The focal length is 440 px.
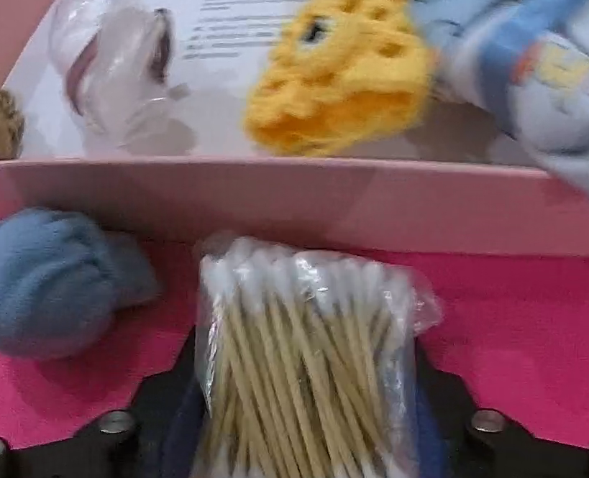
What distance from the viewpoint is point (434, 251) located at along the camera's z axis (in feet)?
0.443

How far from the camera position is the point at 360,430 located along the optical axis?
0.303ft

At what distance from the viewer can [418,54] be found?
11.4cm

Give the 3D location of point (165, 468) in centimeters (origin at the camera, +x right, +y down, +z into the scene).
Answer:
(-2.3, 4.1, 7.0)

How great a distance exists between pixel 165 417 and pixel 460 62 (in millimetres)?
113

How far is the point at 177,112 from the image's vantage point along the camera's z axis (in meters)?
0.162

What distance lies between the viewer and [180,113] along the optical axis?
162 mm

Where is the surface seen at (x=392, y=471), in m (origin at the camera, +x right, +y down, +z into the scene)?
(0.022, 0.052, 0.088)

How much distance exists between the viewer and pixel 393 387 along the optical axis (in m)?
0.096

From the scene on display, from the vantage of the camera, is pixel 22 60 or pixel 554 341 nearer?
pixel 554 341

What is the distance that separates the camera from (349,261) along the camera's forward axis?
10.7cm

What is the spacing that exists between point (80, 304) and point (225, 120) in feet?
0.277

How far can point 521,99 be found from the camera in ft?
0.293

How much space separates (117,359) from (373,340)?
79mm

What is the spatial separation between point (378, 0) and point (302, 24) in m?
0.025

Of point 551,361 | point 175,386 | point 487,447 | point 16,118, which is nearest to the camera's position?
point 487,447

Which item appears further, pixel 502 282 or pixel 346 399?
pixel 502 282

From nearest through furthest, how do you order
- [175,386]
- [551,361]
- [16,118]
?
[175,386] → [551,361] → [16,118]

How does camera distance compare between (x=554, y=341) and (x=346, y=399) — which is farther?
(x=554, y=341)

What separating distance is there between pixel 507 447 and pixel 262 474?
0.052m

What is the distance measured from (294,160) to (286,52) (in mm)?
57

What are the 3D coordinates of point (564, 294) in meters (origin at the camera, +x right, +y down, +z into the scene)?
(0.087, 0.018, 0.125)

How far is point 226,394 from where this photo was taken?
9.5 cm
